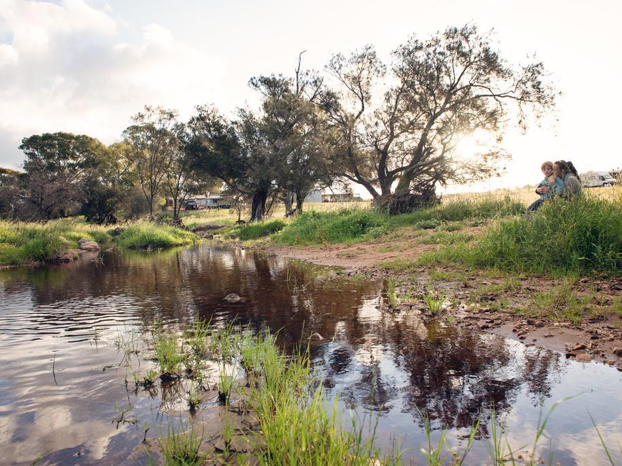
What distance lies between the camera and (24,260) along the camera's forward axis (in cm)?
1767

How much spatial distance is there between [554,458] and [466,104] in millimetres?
26714

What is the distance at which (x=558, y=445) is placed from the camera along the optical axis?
2.87 m

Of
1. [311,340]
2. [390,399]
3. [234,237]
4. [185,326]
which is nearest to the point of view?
[390,399]

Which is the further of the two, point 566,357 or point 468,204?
point 468,204

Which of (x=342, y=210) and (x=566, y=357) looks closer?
(x=566, y=357)

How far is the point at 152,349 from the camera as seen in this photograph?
5288 millimetres

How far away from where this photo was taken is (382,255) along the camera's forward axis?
1262 centimetres

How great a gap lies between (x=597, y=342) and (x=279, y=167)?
88.6ft

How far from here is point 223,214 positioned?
5686cm

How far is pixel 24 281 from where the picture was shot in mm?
12253

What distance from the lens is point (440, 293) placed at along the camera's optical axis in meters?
7.36

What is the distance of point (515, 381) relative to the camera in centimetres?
389

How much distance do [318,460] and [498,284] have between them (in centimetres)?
603

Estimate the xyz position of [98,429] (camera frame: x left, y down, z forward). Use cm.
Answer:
(168, 156, 331)

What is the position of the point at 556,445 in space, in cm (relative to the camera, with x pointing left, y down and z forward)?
(-166, 144, 287)

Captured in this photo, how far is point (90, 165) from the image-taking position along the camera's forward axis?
52.8 meters

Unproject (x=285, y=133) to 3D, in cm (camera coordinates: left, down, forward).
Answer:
(195, -757, 3210)

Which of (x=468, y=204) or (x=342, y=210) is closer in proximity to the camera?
(x=468, y=204)

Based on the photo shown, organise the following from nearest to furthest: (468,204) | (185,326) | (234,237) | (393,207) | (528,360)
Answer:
(528,360), (185,326), (468,204), (393,207), (234,237)

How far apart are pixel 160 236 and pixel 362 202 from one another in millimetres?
13845

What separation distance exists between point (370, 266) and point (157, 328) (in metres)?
6.23

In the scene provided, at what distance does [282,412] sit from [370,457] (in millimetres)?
651
